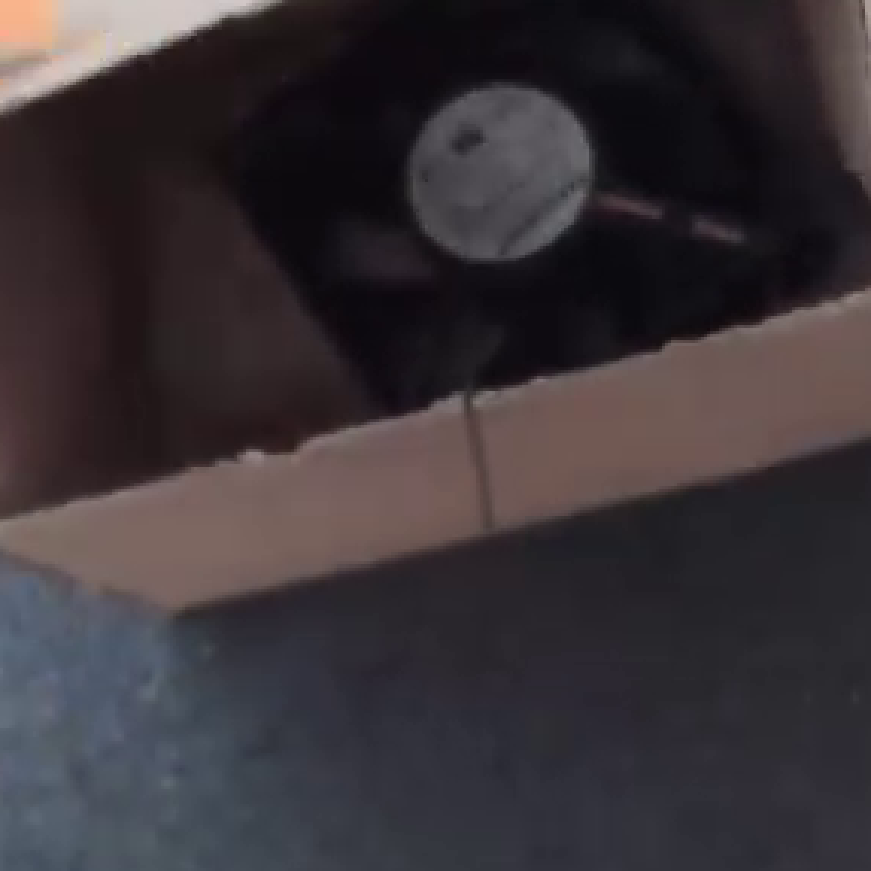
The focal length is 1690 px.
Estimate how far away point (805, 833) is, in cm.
30.5
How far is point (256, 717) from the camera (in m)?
0.345
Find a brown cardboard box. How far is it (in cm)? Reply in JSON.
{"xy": [141, 420], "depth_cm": 35.8}
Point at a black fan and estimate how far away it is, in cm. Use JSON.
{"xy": [511, 192], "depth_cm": 31.8}
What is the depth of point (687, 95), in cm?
32.2
